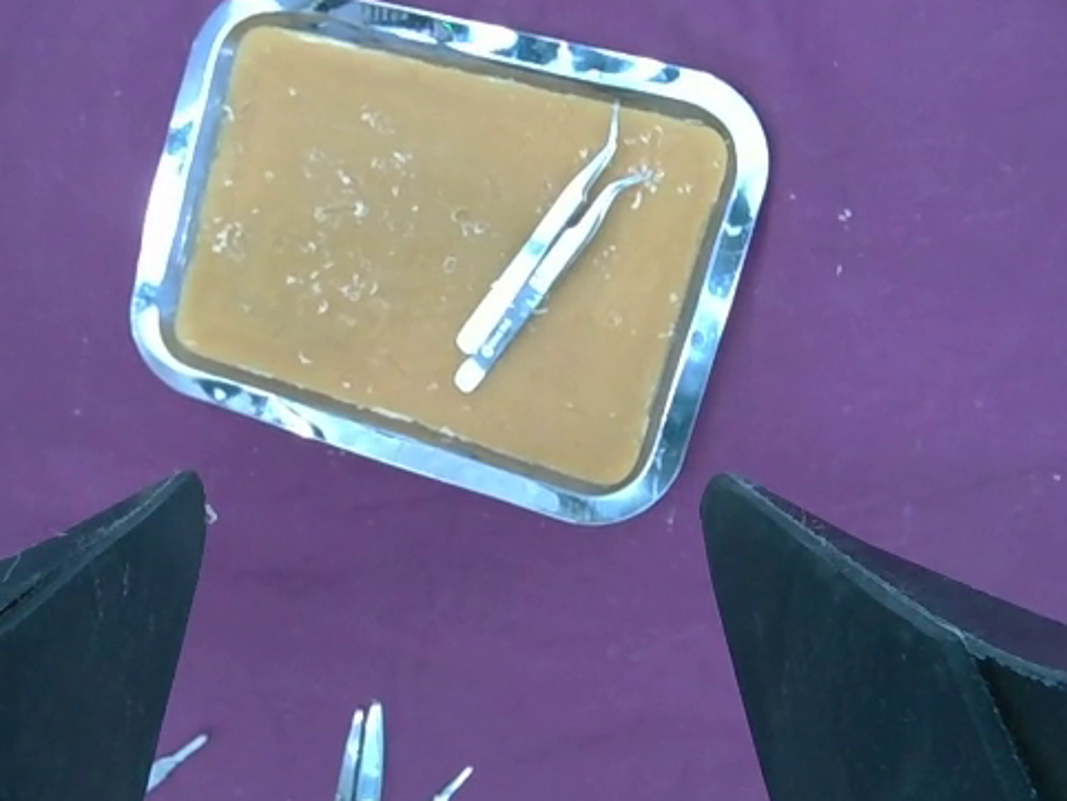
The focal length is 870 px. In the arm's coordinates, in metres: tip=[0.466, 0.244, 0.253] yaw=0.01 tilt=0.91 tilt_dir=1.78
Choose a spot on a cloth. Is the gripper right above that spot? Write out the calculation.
Cloth: at (933, 377)
Spot straight below the gripper: (589, 437)
Offset right in the picture: about 0.135 m
Offset up in the picture: about 0.026 m
Picture right, in the arm's axes = (cos(yaw), sin(yaw)) = (cos(0.01), sin(0.01)) = (1.000, 0.010)
Picture up, in the arm's axes = (-sin(yaw), cos(yaw)) = (-0.010, 1.000)
Move = offset right * picture right + offset up * picture up = 0.135 * (1.000, 0.010) + 0.026 * (-0.010, 1.000) = (0.135, 0.027) m
New position = tip + move = (0.466, 0.244) + (0.135, 0.027) = (0.601, 0.271) m
Distance to move = sqrt(0.135^2 + 0.027^2) = 0.138 m
Lined up (within 0.02 m)? 0.138 >= 0.02, so no
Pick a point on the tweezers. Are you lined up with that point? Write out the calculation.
Tweezers: at (578, 213)
Spot straight below the gripper: (589, 437)
Offset right in the picture: about -0.004 m
Offset up in the picture: about 0.095 m
Picture right, in the arm's axes = (cos(yaw), sin(yaw)) = (cos(0.01), sin(0.01)) = (1.000, 0.010)
Picture up, in the arm's axes = (-sin(yaw), cos(yaw)) = (-0.010, 1.000)
Move = offset right * picture right + offset up * picture up = -0.004 * (1.000, 0.010) + 0.095 * (-0.010, 1.000) = (-0.005, 0.095) m
New position = tip + move = (0.466, 0.244) + (-0.005, 0.095) = (0.461, 0.339) m
Distance to move = sqrt((-0.005)^2 + 0.095^2) = 0.095 m
Lined up (within 0.02 m)? 0.095 >= 0.02, so no
